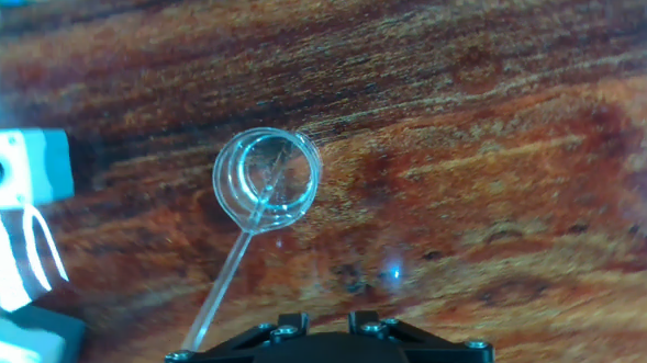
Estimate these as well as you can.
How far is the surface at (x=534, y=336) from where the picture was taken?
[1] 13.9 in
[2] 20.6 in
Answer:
[2]
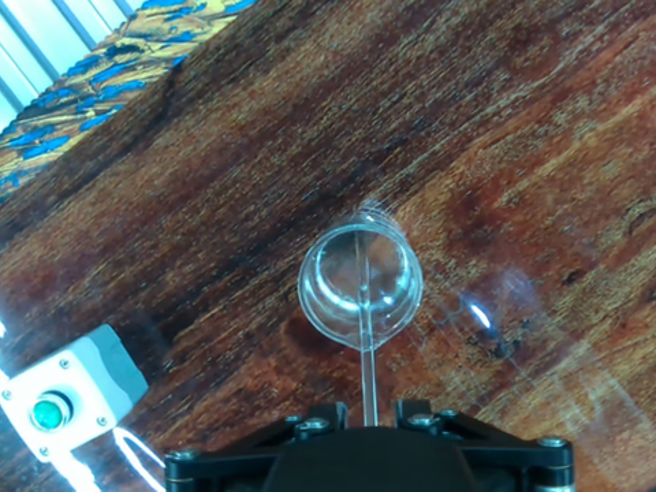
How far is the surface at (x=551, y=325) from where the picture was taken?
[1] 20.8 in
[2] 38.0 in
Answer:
[1]
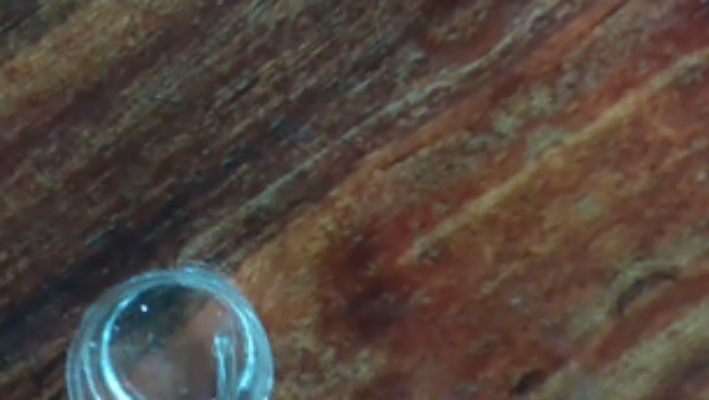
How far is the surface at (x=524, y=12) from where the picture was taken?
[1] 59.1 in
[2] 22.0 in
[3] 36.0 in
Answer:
[2]
